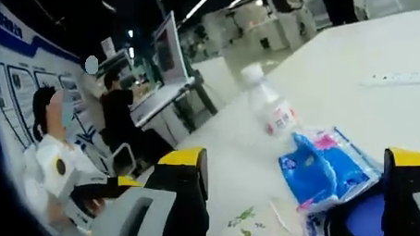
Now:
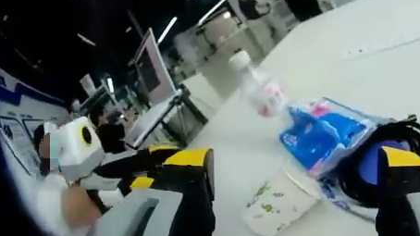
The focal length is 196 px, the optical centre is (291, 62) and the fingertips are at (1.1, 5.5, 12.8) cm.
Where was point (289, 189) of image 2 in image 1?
[271, 222]
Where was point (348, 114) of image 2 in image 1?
[353, 155]
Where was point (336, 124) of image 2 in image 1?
[337, 165]
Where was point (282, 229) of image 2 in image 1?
out of view
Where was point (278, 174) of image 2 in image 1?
[265, 204]
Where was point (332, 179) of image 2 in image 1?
[319, 218]
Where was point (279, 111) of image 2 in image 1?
[284, 133]
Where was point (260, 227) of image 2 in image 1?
out of view
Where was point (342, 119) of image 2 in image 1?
[346, 160]
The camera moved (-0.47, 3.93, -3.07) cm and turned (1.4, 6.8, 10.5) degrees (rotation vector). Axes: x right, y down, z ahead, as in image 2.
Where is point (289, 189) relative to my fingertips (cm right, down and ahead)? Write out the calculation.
Match in image 1: (271, 222)
Lens distortion: too large to triangulate
Estimated depth ≈ 17.7 cm
Right of the camera ≈ -0.3 cm
Down from the camera ≈ 13.5 cm
Offset = (right, down, depth) - fingertips = (-0.3, 13.5, 17.7) - (1.1, 5.5, 12.8) = (-1.4, 8.0, 4.9) cm
Between the fingers? no
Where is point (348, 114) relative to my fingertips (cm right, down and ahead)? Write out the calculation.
Match in image 1: (353, 155)
Lens distortion: too large to triangulate
Estimated depth ≈ 25.5 cm
Right of the camera ≈ 7.8 cm
Down from the camera ≈ 7.1 cm
Offset = (right, down, depth) - fingertips = (7.8, 7.1, 25.5) - (1.1, 5.5, 12.8) = (6.7, 1.6, 12.7) cm
Between the fingers? no
